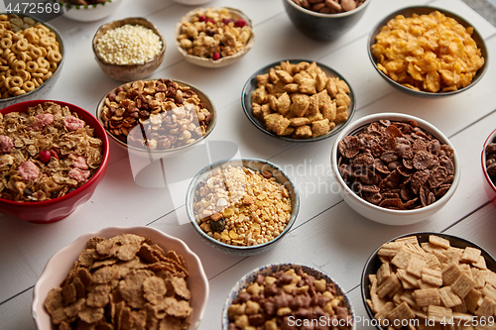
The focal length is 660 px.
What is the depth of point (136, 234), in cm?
71.9
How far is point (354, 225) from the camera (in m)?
0.791
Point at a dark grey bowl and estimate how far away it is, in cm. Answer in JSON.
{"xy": [425, 12], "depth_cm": 93.5}
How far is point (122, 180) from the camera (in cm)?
81.5
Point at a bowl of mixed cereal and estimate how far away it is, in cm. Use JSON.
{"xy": [395, 167], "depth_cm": 76.9}
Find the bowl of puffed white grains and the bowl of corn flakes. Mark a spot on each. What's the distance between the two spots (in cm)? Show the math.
Bowl of puffed white grains: at (128, 49), depth ≈ 85.8 cm
Bowl of corn flakes: at (428, 52), depth ≈ 86.7 cm
Offset in the image plane ≈ 39.3 cm
Depth offset = 86.7 - 85.8 = 0.9 cm
Distance = sqrt(offset in the image plane^2 + depth offset^2) = sqrt(39.3^2 + 0.9^2) = 39.3 cm
